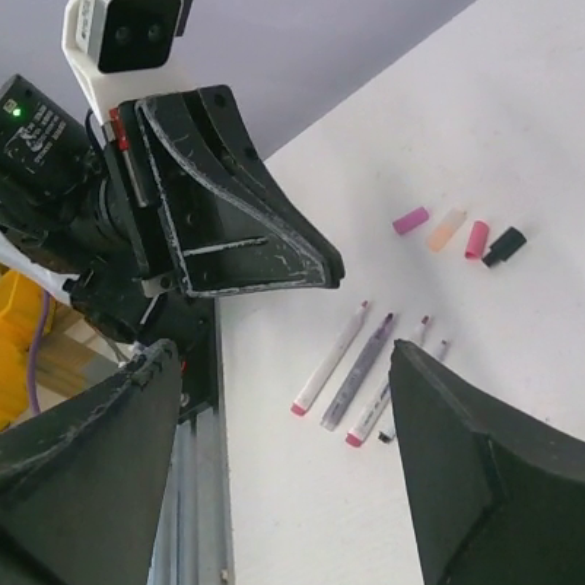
Estimate how far the pen at 368,356 sits to the left or right of the gripper tips. Report lengths in m. A rough figure will do. right 0.06
If I'm looking through this camera, how far away is the black cap at 511,242? Report lengths in m. A rough figure will do. 0.42
How far in front of the tool tip does the pen at 368,356 sit along the gripper's axis, ignoring sideways offset? Report lengths in m. A rough figure will do. 0.16
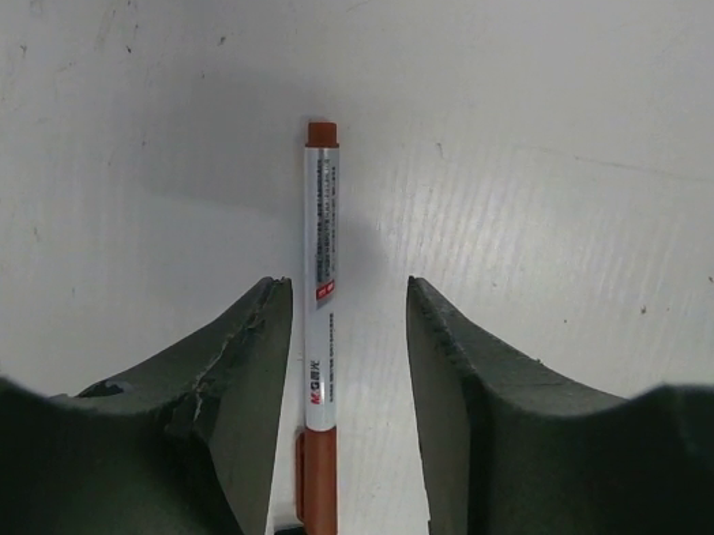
Estimate how far the brown cap at 316,447 sits to the left or right of the gripper tips. Report lengths in m. A rough figure will do. left 0.01
If I'm looking through this camera, how far away is the brown cap at 316,447? Report lengths in m. A rough figure will do. 0.18
